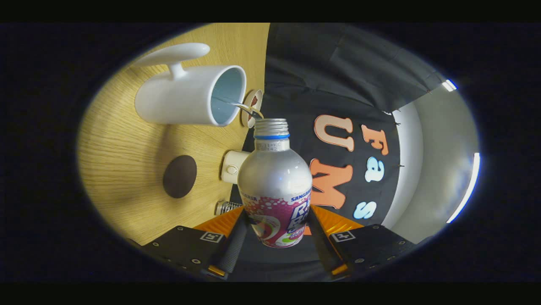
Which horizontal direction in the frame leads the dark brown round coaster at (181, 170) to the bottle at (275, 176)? right
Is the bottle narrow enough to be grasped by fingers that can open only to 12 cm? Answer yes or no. Yes.
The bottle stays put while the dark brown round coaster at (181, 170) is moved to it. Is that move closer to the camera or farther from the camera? closer
